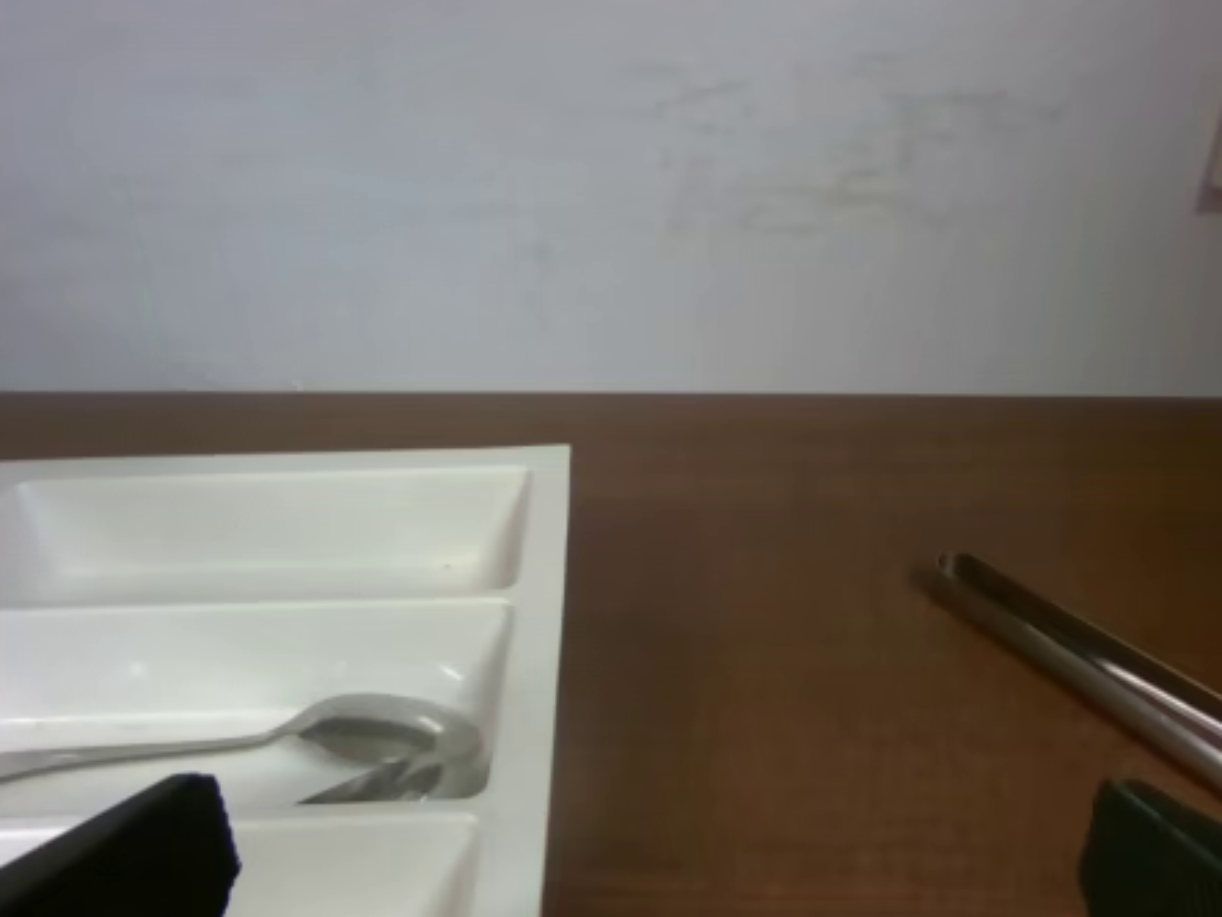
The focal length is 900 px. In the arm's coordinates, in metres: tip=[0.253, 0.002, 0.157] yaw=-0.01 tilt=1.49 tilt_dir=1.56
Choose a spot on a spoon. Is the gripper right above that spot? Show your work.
Spoon: pixel (383, 731)
Where the gripper would land: below the image
Gap right in the image ~ -0.100 m
Gap up in the image ~ 0.179 m
Image right, in the arm's axes = (cos(yaw), sin(yaw)) = (cos(-0.01), sin(-0.01)) = (1.000, -0.010)
Image up, in the arm's axes = (-sin(yaw), cos(yaw)) = (0.010, 1.000)
Move = gap right * image right + gap up * image up = -0.100 * (1.000, -0.010) + 0.179 * (0.010, 1.000) = (-0.098, 0.180) m
Target = tip + move = (0.253, 0.002) + (-0.098, 0.180) = (0.155, 0.182) m
Length of the move = sqrt((-0.098)**2 + 0.180**2) = 0.205 m
Lined up (within 0.02 m)? 0.205 >= 0.02, so no
